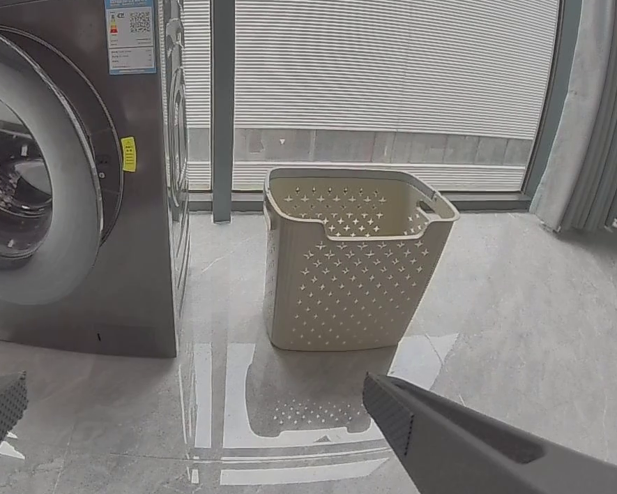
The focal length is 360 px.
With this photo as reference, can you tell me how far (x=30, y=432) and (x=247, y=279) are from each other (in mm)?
672

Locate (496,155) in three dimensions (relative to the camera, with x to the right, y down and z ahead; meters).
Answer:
(0.874, -0.384, 1.638)

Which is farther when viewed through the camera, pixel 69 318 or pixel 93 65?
pixel 69 318

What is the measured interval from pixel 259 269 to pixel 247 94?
600 mm

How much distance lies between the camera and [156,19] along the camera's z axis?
387mm

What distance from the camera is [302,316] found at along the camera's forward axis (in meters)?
0.788

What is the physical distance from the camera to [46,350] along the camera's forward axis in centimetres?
67.8

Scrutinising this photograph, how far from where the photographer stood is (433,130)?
1.476 meters

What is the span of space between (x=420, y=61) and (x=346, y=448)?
126.1 cm

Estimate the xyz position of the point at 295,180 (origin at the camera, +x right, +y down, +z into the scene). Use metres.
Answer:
(-0.026, -0.157, 0.871)

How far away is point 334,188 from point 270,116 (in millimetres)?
506

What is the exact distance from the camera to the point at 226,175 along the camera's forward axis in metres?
1.213

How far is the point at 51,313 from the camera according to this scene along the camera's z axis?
619 millimetres

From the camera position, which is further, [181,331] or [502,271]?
[502,271]

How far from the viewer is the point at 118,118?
44.5cm

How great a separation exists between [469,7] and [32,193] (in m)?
1.550

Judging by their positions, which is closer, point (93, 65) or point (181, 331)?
point (93, 65)

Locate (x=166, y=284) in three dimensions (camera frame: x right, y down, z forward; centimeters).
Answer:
(-25.0, 7.3, 62.5)

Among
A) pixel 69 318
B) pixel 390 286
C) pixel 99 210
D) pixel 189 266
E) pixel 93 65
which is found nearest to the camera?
pixel 93 65

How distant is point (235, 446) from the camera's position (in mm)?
632

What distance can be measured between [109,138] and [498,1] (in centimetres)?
152.7

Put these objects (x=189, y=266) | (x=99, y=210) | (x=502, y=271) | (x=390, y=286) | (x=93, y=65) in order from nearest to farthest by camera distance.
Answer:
1. (x=93, y=65)
2. (x=99, y=210)
3. (x=390, y=286)
4. (x=189, y=266)
5. (x=502, y=271)

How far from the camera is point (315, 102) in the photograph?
127.1 centimetres
